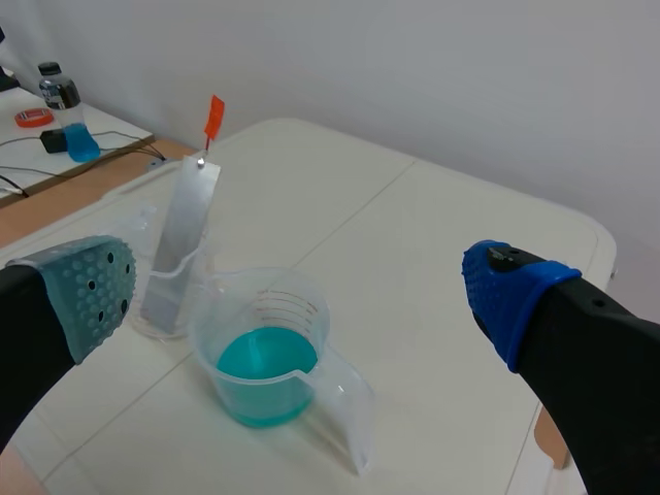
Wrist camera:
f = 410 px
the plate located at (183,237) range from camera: 0.350 m
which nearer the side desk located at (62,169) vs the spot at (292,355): the spot at (292,355)
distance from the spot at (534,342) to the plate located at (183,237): 0.317 m
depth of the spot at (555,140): 0.548 m
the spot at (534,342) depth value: 0.087 m
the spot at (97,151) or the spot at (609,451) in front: the spot at (609,451)
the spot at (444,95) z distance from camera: 0.600 m
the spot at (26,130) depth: 1.075 m
